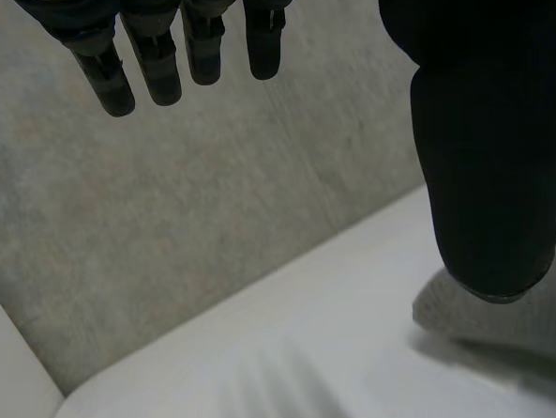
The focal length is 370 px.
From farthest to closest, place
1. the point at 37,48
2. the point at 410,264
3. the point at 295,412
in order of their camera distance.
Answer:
the point at 37,48 > the point at 410,264 > the point at 295,412

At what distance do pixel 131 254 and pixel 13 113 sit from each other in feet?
0.95

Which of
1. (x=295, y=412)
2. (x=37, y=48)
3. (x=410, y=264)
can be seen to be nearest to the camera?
(x=295, y=412)

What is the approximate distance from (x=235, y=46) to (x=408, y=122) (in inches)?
14.59

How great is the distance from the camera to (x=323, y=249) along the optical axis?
0.69m

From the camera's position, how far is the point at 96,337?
631 mm

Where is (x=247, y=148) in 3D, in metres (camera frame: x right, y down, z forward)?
(-0.056, -0.109, 0.675)

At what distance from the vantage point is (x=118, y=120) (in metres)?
0.62

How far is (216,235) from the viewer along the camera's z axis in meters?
0.67

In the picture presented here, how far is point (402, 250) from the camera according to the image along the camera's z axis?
541 mm

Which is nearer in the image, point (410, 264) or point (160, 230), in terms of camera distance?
point (410, 264)

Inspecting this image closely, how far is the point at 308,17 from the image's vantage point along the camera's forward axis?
2.263 ft

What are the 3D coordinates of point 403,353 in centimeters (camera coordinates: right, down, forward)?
(11.7, 13.5, 33.9)

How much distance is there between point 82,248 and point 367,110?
579 millimetres

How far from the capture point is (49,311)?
61.3 centimetres

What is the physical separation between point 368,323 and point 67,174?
525 millimetres

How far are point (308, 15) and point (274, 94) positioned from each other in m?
0.16

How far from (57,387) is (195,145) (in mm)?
479

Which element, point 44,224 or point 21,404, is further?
point 44,224

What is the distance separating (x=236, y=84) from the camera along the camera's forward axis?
66.5 centimetres

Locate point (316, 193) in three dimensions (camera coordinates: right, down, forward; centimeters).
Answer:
(7.4, -2.9, 71.1)

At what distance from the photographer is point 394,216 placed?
67.7 cm
